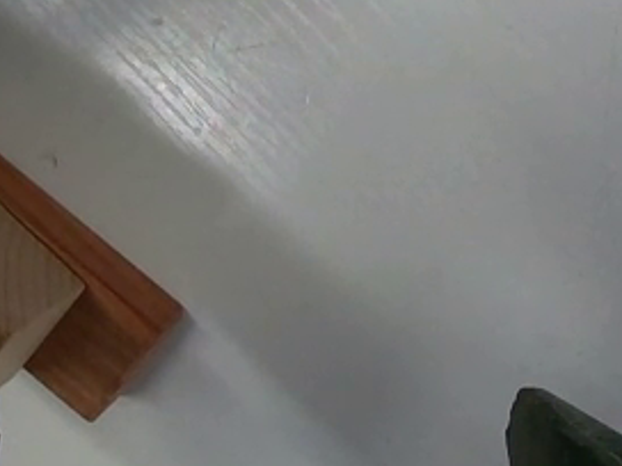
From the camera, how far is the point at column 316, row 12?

about 0.171 meters

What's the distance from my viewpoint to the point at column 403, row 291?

about 0.181 meters

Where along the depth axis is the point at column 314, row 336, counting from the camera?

about 0.188 meters

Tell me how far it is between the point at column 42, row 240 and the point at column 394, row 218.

about 0.071 meters

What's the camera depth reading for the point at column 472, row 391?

about 0.182 meters

